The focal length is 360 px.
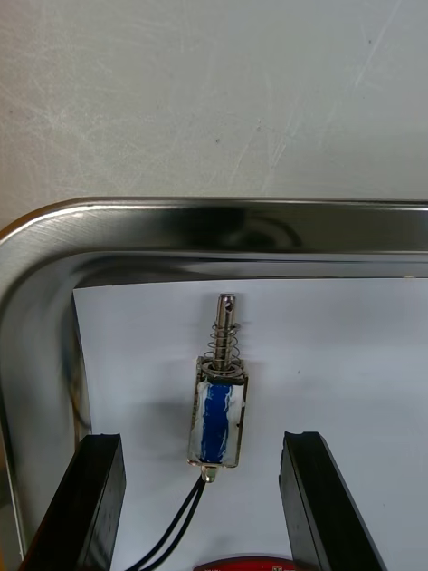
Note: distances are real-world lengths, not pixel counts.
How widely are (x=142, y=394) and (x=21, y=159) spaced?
82mm

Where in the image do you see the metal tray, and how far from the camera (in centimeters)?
(222, 226), 7.7 centimeters

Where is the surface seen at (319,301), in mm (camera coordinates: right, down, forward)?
(34, 5, 114)

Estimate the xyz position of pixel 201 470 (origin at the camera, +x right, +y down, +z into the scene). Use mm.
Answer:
(-4, 61, 117)

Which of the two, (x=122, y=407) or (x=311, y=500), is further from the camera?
(x=122, y=407)

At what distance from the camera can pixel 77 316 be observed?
0.359 ft

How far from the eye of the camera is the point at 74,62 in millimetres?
95

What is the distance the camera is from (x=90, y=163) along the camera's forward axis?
0.102m

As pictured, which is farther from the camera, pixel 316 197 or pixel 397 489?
pixel 397 489

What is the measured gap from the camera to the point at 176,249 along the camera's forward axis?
0.257ft

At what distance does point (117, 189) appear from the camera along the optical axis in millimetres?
104

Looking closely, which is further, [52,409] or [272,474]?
[272,474]

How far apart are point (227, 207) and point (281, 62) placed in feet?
0.174

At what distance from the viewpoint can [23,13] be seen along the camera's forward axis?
91 millimetres

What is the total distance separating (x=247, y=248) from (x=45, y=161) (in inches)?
2.63

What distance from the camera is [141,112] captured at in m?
0.099

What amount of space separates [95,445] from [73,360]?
27 millimetres

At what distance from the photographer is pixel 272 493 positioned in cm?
13.3
